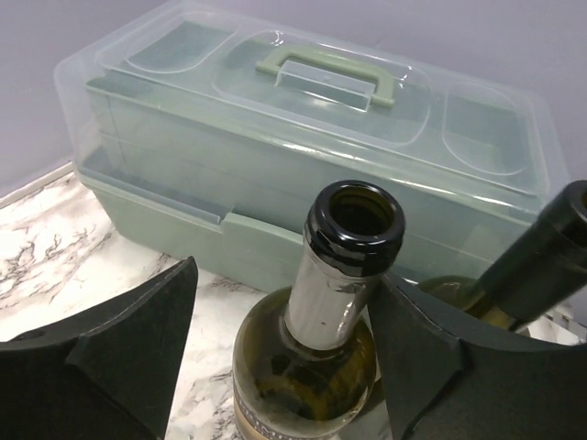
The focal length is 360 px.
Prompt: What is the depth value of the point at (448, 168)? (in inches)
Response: approx. 9.6 in

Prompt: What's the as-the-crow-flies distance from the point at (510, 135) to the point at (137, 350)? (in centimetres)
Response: approx. 31.1 cm

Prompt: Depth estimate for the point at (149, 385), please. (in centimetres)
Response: approx. 10.2 cm

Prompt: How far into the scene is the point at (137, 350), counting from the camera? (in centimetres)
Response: approx. 9.4 cm

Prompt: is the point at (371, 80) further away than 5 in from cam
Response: yep

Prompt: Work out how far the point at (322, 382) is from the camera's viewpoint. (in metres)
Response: approx. 0.155 m

